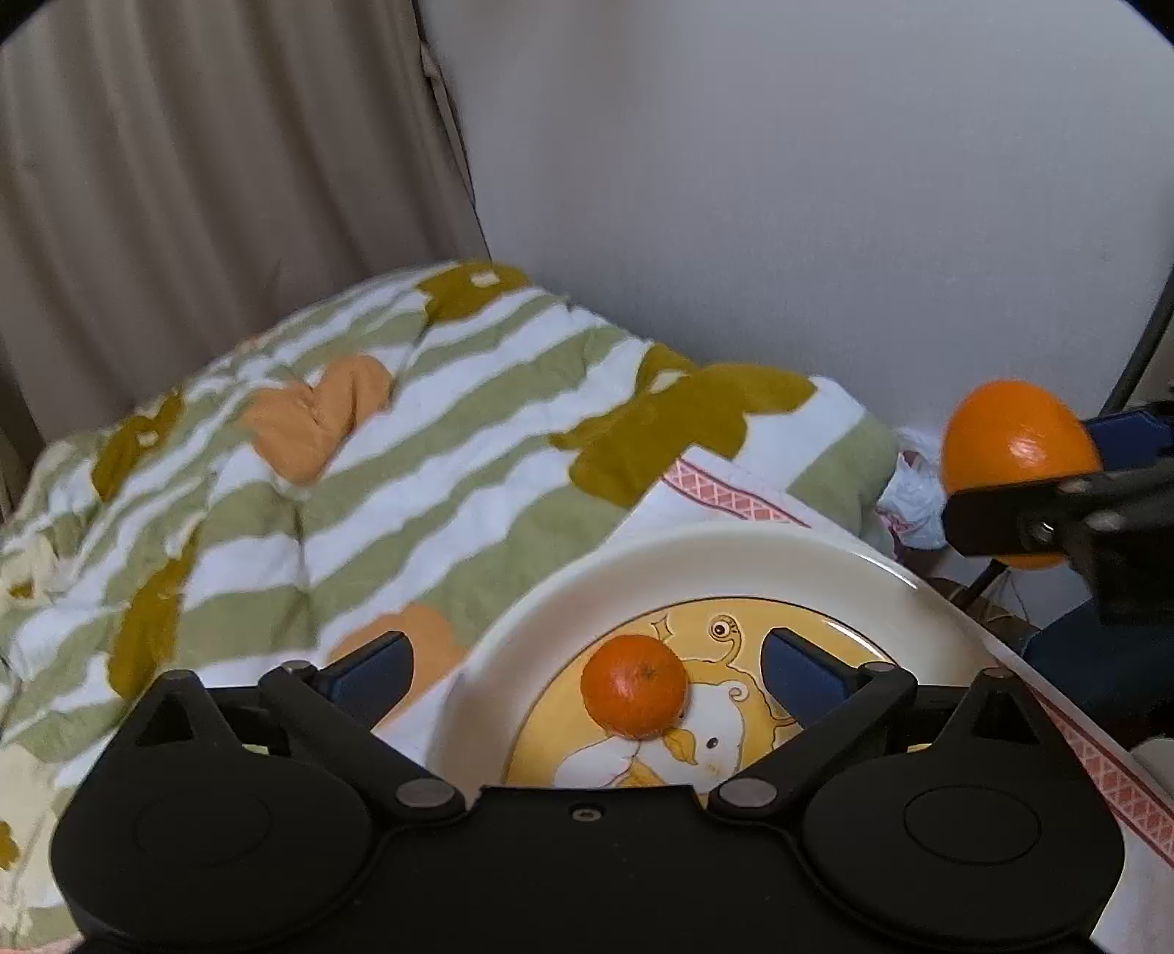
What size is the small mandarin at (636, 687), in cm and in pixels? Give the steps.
True size: about 3.5 cm
Opposite edges: (599, 725), (673, 651)
Apparent size = sqrt((673 - 599)^2 + (725 - 651)^2) = 105 px
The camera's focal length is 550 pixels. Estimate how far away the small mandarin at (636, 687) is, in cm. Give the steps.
Depth = focal length * true size / apparent size = 550 * 3.5 / 105 = 18.3 cm
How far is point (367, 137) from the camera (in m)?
0.895
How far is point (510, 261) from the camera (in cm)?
107.2
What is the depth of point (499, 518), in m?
0.450
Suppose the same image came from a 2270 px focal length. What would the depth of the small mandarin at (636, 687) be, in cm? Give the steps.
Depth = focal length * true size / apparent size = 2270 * 3.5 / 105 = 75.7 cm
